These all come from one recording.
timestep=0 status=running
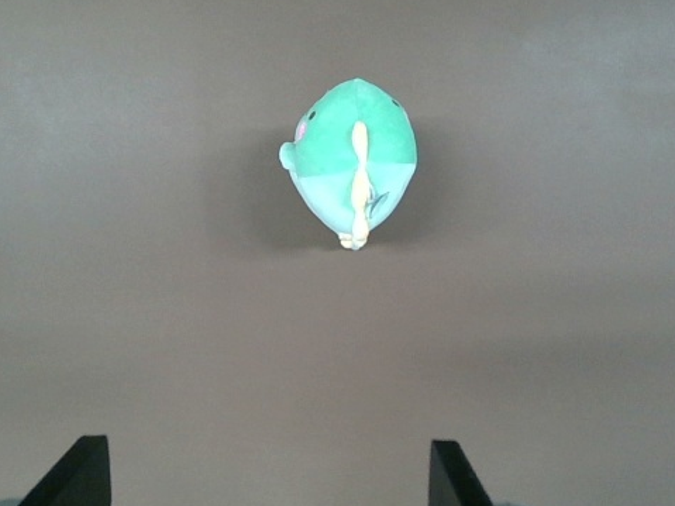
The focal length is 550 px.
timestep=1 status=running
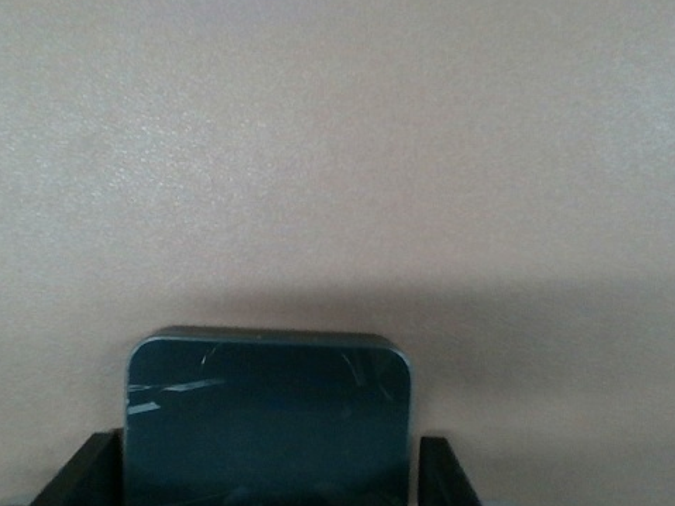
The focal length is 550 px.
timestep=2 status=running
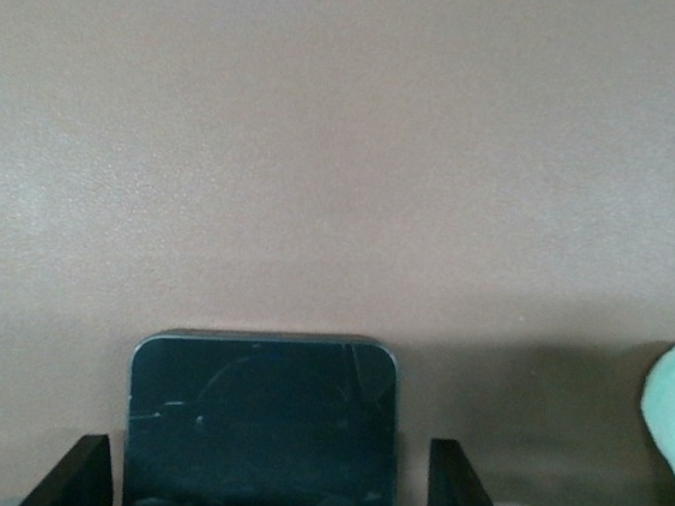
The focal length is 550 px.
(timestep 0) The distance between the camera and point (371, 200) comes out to 17.0 inches.
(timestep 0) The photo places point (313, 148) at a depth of 17.4 inches.
